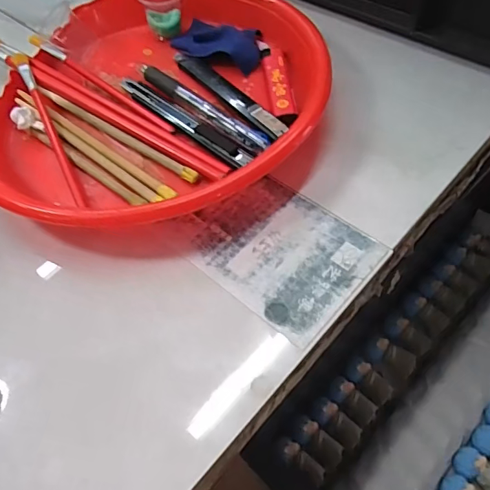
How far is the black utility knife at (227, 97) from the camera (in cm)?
33.0
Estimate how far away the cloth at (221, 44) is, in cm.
36.9
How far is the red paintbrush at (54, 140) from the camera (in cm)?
32.1
